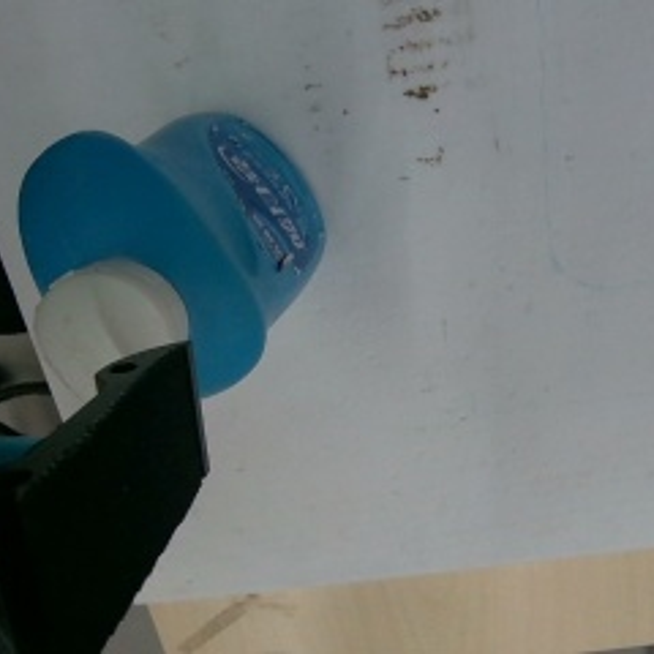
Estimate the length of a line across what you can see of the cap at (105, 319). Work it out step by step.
True size ≈ 3.3 cm
Endpoints: (40, 361), (166, 281)
Apparent size = √((166 - 40)² + (361 - 281)²) = 149 px
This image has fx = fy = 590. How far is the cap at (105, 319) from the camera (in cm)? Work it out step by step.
Distance = focal length × true size / apparent size = 590 × 3.3 / 149 = 13.1 cm
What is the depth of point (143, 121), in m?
0.30
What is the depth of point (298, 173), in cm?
30.0
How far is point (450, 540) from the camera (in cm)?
40.0
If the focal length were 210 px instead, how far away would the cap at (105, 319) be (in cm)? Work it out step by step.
Distance = focal length × true size / apparent size = 210 × 3.3 / 149 = 4.7 cm
